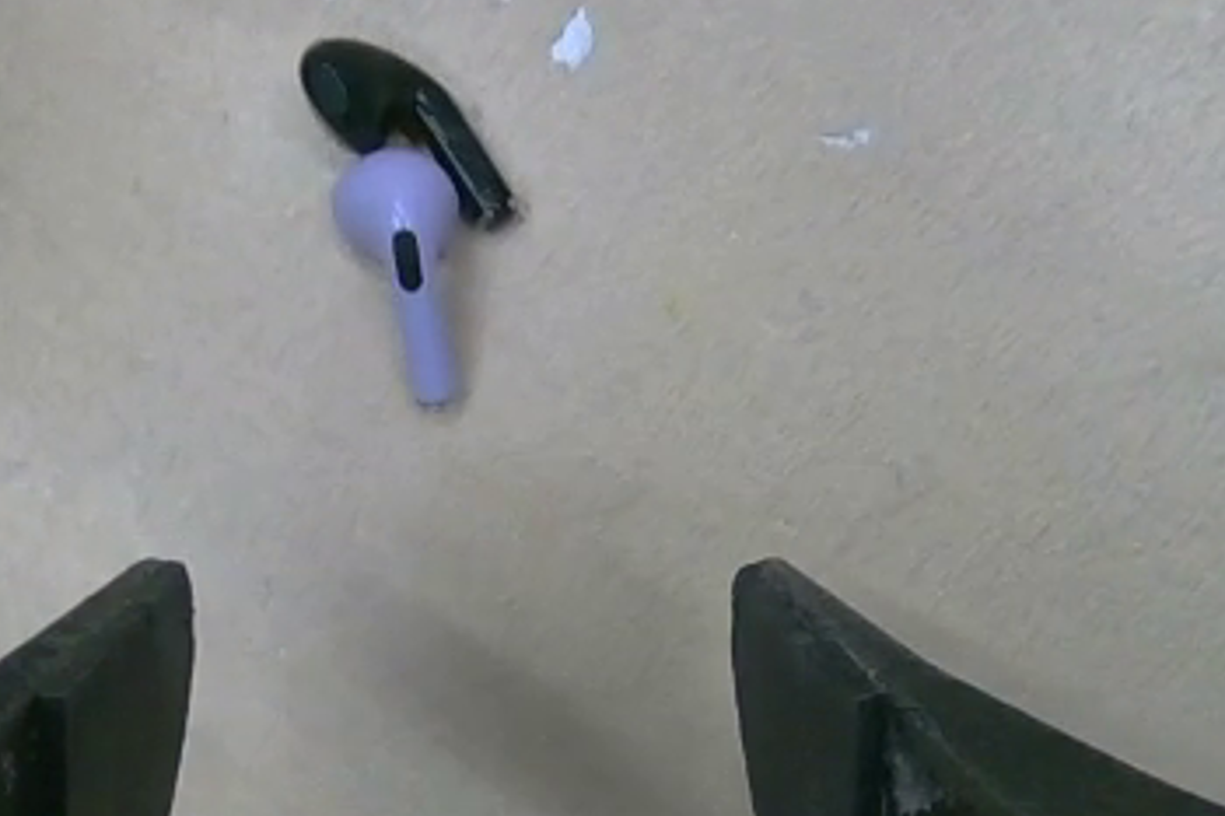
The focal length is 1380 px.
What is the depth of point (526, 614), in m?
0.184
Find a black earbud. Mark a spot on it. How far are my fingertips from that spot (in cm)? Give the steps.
Where the fingertips would meet: at (460, 592), depth ≈ 15.0 cm
Black earbud: at (372, 96), depth ≈ 17.6 cm
Forward = object depth - fingertip depth = 17.6 - 15.0 = 2.6 cm
Right of the fingertips ≈ -1.1 cm
Down from the fingertips ≈ -6.0 cm
Straight-line distance = √(forward² + right² + down²) = √(2.6² + (-1.1)² + (-6.0)²) = 6.6 cm
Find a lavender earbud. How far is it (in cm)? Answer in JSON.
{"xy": [397, 197], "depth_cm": 17.5}
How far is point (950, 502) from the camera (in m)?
0.172
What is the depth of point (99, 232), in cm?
19.4
